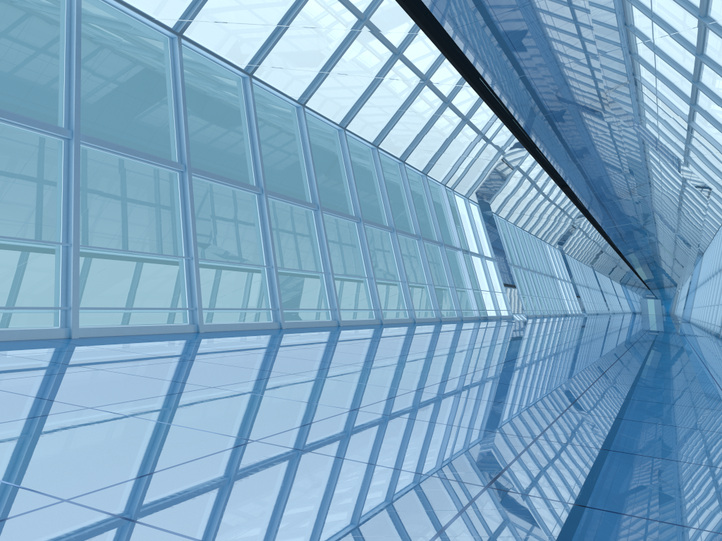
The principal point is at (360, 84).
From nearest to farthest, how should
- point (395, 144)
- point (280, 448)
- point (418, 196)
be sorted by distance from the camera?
1. point (280, 448)
2. point (395, 144)
3. point (418, 196)

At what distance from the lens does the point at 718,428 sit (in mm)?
3509

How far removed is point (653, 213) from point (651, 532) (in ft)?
72.6

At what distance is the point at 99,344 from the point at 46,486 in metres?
4.44

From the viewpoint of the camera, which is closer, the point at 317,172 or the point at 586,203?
the point at 586,203

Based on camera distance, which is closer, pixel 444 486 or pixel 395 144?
pixel 444 486

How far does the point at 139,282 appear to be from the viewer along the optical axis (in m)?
45.3

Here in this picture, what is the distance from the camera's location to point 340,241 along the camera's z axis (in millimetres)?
35969

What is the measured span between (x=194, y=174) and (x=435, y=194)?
3207 centimetres

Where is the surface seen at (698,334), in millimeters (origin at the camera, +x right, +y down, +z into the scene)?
(9838, 7285, 17407)

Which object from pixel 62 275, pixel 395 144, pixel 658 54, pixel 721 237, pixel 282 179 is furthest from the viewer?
pixel 282 179

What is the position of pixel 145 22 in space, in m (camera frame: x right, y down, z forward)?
(-3.39, -0.98, 9.38)

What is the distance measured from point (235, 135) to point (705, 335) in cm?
3527

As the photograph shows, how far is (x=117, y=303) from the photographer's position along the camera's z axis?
4554 centimetres

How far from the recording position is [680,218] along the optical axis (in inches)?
929

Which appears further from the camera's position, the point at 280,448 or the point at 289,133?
the point at 289,133

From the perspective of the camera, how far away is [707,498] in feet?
7.12

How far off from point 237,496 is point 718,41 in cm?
842

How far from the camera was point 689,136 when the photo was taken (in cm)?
1247

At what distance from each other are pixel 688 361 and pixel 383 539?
8279mm

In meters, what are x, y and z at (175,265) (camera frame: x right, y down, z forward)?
(-13.70, 13.43, 44.17)

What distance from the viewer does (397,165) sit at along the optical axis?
39655 millimetres

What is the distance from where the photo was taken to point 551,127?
1082 cm
